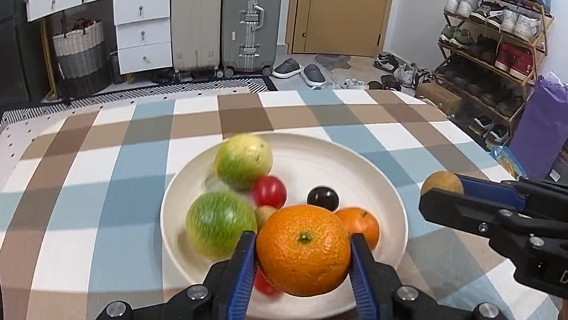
If the two were slid sideways, each keeping its distance from the camera, until they overlapped in the picture, which of the yellow-green fruit @ <243, 160> or the orange @ <304, 243> would be on top?
Answer:
The orange.
Someone says the orange @ <304, 243> is nearer to the camera than the yellow-green fruit @ <243, 160>. Are they right?
Answer:
Yes.
In top-left-origin pixel coordinates, is the y of the yellow-green fruit @ <243, 160> minus the y of the orange @ <304, 243> positive or negative?
Answer:
Negative.
